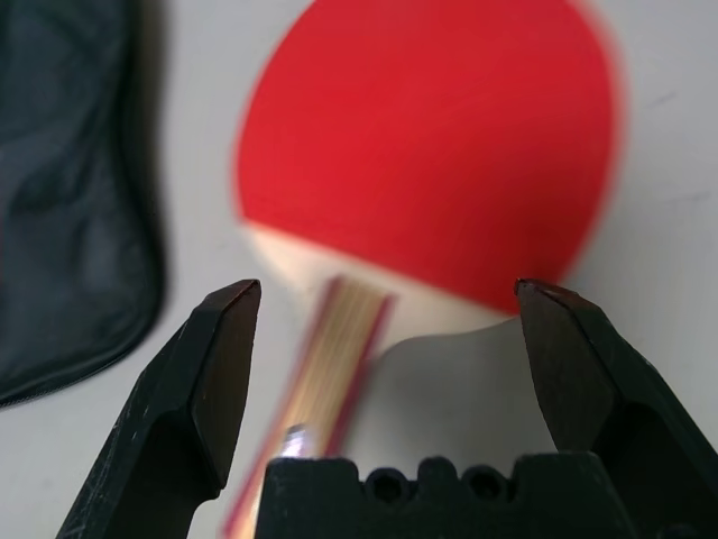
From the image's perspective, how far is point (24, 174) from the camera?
18.8 cm

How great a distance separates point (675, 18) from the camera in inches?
6.53

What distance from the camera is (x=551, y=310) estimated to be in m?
0.10

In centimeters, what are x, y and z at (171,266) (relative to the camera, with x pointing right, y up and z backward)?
(-7.6, 0.1, -18.6)

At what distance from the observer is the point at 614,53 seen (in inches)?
6.50

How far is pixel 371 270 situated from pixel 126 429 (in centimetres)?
10.3

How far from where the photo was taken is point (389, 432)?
14.9 centimetres

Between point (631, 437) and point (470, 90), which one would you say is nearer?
point (631, 437)

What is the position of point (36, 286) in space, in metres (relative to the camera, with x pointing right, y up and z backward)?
(-0.133, -0.008, -0.184)

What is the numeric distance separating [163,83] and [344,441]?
174 mm

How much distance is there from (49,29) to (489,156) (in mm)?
206

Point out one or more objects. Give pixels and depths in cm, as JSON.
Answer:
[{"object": "paddle", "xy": [427, 145], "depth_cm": 16.7}]

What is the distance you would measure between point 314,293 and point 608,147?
11.9cm

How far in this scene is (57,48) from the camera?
20.0 centimetres

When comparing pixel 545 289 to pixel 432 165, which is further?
pixel 432 165

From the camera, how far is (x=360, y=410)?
0.507ft

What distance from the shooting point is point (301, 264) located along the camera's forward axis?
0.545 feet

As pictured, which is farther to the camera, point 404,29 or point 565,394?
point 404,29
